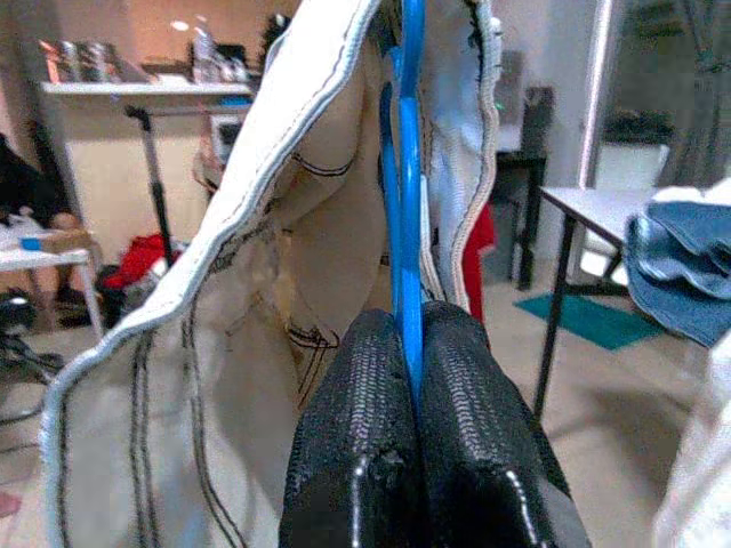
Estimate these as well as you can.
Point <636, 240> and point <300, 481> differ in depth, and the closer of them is point <300, 481>.
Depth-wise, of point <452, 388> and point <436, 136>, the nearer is point <452, 388>.
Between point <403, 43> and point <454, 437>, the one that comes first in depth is point <454, 437>.
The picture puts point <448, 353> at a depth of 7.2 centimetres.
